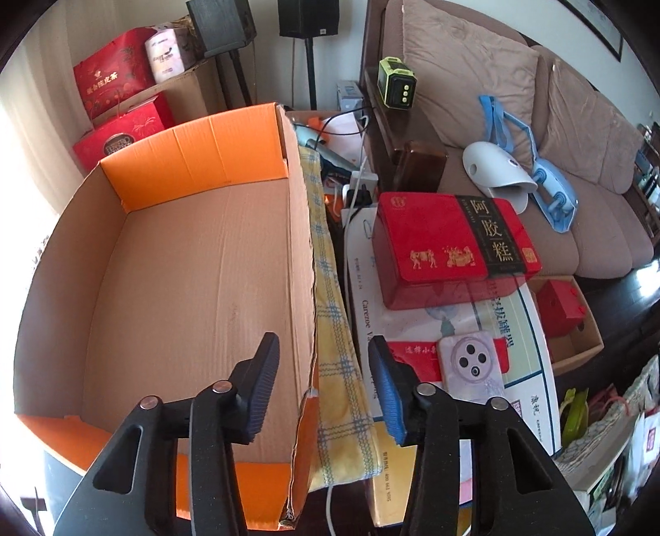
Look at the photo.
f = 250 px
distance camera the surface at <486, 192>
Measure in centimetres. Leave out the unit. 50
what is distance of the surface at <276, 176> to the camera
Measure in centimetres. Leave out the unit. 27
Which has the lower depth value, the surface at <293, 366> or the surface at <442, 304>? surface at <293, 366>
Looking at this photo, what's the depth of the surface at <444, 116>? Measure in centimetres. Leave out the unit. 57
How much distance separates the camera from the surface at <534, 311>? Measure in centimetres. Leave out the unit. 27
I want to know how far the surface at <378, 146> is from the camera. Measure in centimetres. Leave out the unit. 48
